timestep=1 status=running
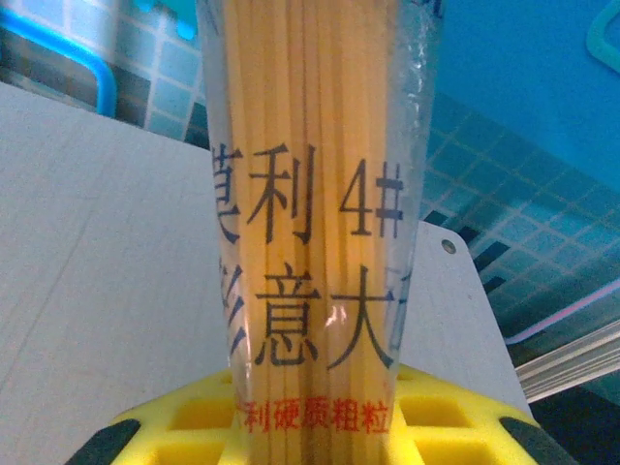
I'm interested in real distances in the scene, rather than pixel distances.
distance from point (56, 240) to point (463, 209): 36.2 centimetres
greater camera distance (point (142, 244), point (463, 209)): point (463, 209)
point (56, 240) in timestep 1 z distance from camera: 15.3 centimetres
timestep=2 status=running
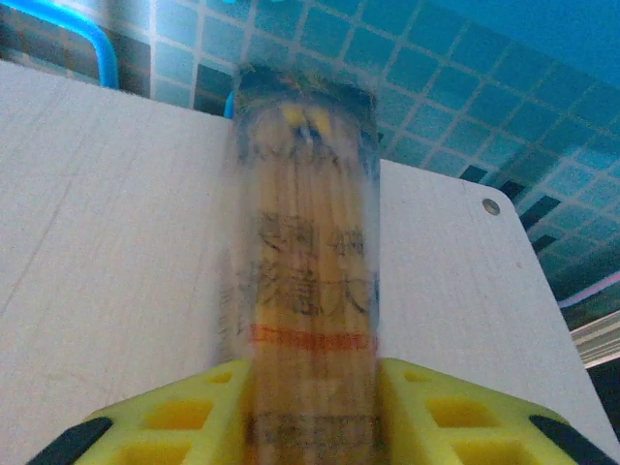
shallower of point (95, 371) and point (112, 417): point (112, 417)
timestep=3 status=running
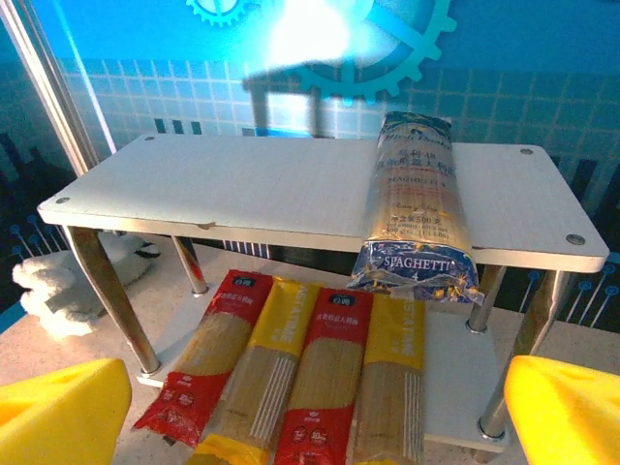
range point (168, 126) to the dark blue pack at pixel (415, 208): 60.9 centimetres
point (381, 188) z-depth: 30.8 centimetres
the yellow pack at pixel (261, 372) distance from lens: 49.8 centimetres
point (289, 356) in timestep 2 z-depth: 8.4 centimetres
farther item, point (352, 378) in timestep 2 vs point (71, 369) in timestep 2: point (71, 369) in timestep 2
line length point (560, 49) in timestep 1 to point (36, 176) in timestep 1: 35.3 centimetres
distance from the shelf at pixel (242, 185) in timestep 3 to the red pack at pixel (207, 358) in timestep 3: 26.7 centimetres
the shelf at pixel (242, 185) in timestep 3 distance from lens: 38.3 centimetres
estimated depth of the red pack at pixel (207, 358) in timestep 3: 51.7 centimetres
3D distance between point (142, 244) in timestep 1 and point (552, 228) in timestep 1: 40.4 centimetres
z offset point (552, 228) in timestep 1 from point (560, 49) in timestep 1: 11.4 centimetres
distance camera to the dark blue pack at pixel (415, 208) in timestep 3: 27.5 centimetres
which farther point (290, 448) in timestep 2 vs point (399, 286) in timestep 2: point (399, 286) in timestep 2
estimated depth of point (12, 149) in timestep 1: 17.1 centimetres
